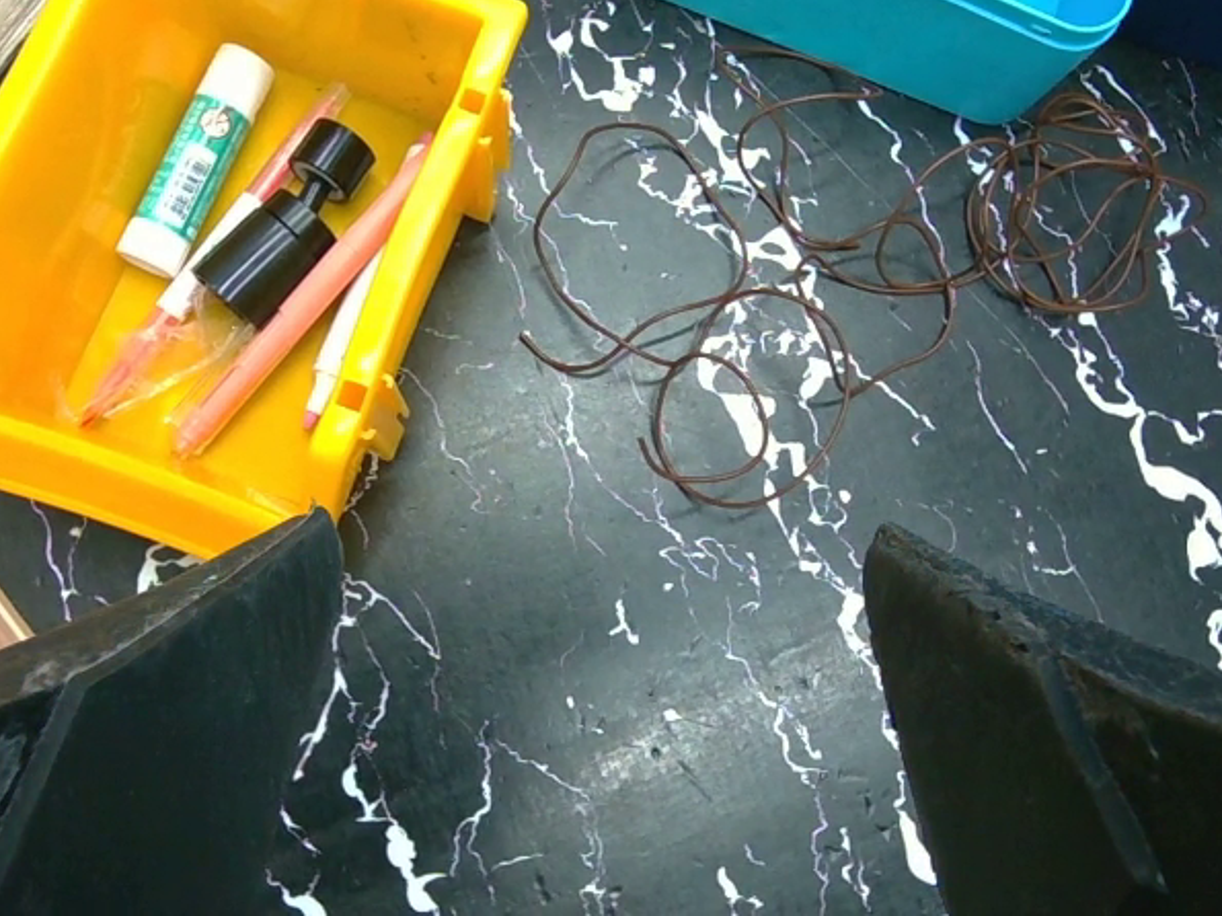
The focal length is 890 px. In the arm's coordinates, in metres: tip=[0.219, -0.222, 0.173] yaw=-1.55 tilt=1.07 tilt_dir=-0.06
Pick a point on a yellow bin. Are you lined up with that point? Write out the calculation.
Yellow bin: at (17, 298)
Where the gripper would land, going straight down: (539, 570)
Gap right in the image ~ -0.153 m
Gap up in the image ~ 0.074 m
Image right, in the arm's axes = (cos(yaw), sin(yaw)) = (cos(-1.55), sin(-1.55)) = (0.021, -1.000)
Image up, in the arm's axes = (-sin(yaw), cos(yaw)) = (1.000, 0.021)
Move = gap right * image right + gap up * image up = -0.153 * (0.021, -1.000) + 0.074 * (1.000, 0.021) = (0.071, 0.155) m
New position = tip + move = (0.219, -0.222) + (0.071, 0.155) = (0.290, -0.067) m
Length of the move = sqrt(0.071**2 + 0.155**2) = 0.170 m
Lined up (within 0.02 m)? 0.170 >= 0.02, so no
